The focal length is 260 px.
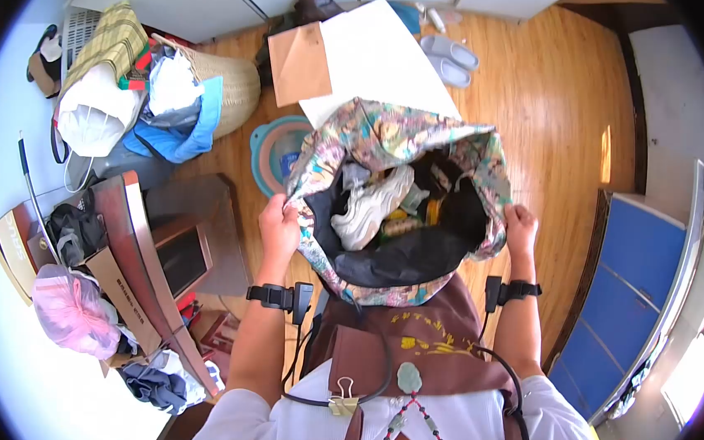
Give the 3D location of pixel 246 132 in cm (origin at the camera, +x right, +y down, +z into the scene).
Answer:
(-48.0, -40.1, 103.9)

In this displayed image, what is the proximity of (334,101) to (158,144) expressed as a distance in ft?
2.07

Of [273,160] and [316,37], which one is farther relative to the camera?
[273,160]

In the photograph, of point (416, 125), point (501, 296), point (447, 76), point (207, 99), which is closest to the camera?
point (501, 296)

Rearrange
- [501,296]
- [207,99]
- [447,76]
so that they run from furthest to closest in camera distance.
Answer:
[447,76], [207,99], [501,296]

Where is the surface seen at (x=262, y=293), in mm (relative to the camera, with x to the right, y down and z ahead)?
(-134, 110, 353)

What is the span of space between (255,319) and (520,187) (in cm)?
116.2

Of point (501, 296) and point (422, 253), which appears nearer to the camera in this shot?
point (501, 296)

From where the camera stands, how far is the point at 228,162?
108.5 centimetres

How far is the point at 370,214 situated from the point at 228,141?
0.83 metres

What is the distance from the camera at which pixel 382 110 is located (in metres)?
0.55

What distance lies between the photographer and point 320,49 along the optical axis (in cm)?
61.5

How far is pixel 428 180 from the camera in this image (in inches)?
28.52

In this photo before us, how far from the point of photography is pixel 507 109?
89.6 centimetres

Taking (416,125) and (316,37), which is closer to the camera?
(416,125)

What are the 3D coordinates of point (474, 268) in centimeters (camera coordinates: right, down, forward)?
(59.2, 23.5, 111.7)

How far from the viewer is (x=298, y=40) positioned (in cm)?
60.1

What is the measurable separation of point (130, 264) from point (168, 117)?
0.42m

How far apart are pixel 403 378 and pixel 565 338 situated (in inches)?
68.32

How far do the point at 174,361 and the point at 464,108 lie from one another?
139.1 cm

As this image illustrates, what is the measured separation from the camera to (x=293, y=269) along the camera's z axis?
1.23 m

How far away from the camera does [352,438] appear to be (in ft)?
0.45

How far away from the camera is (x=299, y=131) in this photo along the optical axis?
0.98 m
